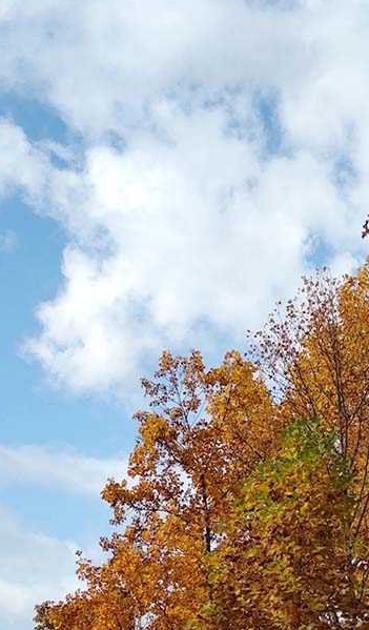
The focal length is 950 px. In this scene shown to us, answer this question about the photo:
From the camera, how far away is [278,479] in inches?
533

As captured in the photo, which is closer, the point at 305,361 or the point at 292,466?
the point at 292,466

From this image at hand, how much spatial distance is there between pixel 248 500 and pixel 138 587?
25.8 feet

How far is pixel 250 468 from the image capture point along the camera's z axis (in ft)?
64.2

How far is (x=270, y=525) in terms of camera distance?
13129mm

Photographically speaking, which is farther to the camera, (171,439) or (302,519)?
(171,439)

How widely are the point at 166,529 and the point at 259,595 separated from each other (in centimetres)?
735

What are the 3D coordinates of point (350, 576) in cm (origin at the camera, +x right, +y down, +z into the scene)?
(245, 386, 1378)

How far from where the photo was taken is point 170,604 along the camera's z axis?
20230 mm

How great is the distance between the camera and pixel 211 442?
20.5 m

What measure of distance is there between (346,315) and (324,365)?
112 cm

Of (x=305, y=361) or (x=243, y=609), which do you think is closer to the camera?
(x=243, y=609)

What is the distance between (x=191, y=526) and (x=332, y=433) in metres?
6.79

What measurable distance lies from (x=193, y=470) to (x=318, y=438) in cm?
637

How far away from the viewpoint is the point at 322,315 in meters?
19.6

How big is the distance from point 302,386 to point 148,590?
5527 millimetres

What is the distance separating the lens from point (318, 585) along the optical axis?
42.3ft

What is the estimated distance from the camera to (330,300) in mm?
19584

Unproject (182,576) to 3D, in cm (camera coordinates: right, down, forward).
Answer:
(-5, 559, 1999)

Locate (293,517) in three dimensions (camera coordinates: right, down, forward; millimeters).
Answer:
(1545, 2864, 13275)

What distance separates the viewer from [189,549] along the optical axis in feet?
65.1
